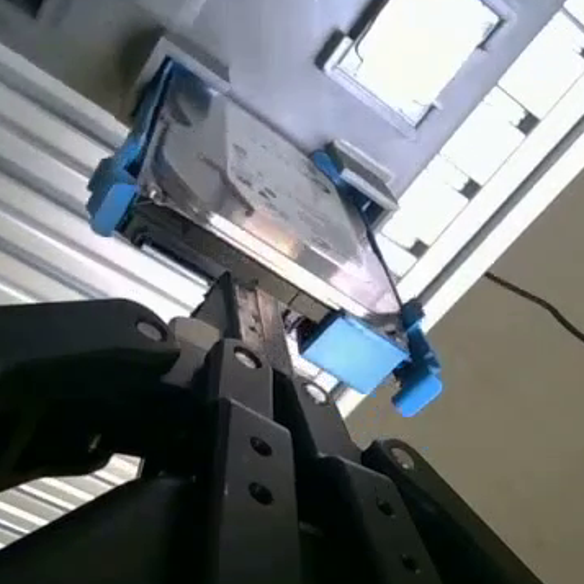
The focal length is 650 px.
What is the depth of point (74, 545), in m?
0.075
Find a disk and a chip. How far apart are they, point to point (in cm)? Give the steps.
Disk: pixel (252, 195), depth ≈ 20.4 cm
Chip: pixel (417, 33), depth ≈ 27.1 cm
Gap across the image ≈ 11.1 cm
Depth gap = 27.1 − 20.4 = 6.7 cm
Distance = √(gap across the image² + depth gap²) = √(11.1² + 6.7²) = 13.0 cm
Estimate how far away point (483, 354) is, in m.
1.305
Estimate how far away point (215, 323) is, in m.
0.149
